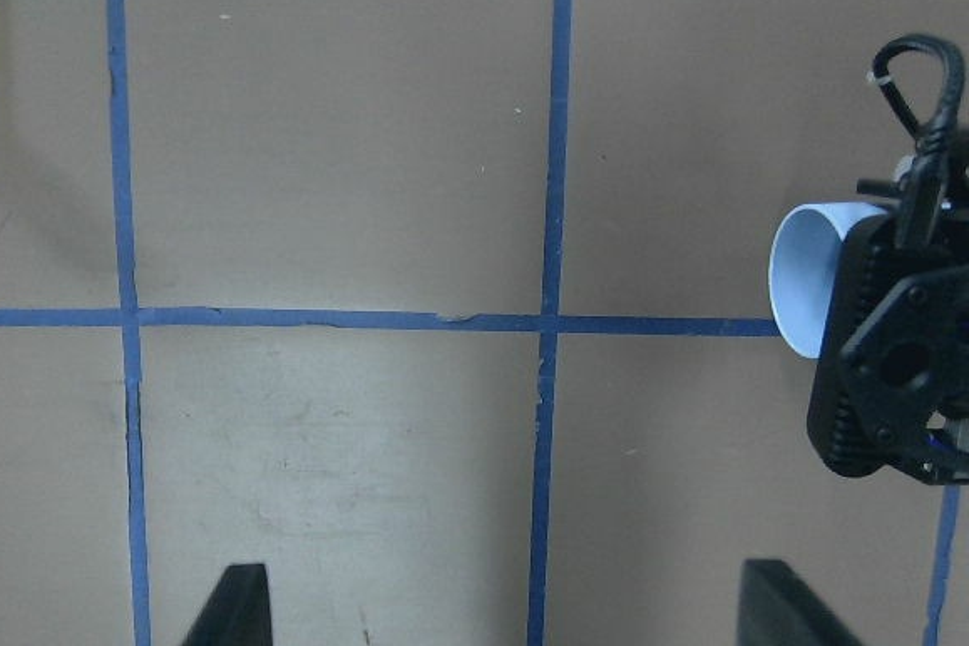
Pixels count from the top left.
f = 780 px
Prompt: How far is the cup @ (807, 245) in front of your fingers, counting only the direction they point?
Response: 0.280 m

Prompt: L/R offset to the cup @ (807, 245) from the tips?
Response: 0.174 m to the right

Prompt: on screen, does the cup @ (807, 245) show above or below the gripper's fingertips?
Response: above

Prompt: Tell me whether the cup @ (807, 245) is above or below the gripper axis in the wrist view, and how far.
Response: 0.060 m up

